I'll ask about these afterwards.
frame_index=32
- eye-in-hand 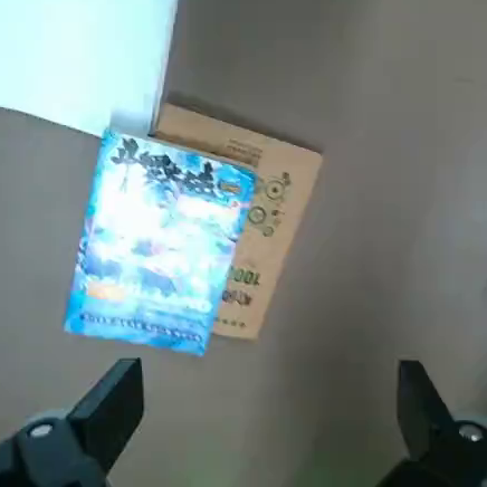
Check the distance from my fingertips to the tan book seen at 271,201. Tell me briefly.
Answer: Close to 316 millimeters.
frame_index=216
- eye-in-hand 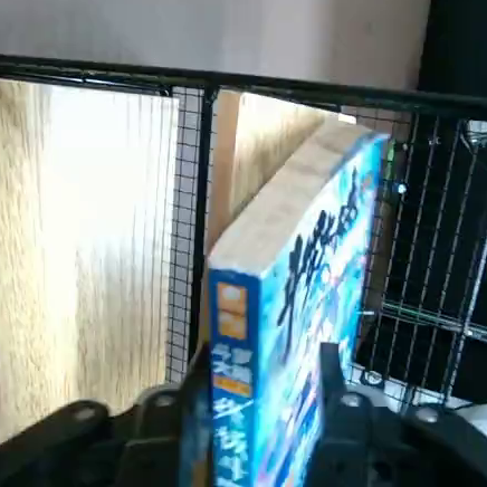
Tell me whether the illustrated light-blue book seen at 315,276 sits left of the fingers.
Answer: no
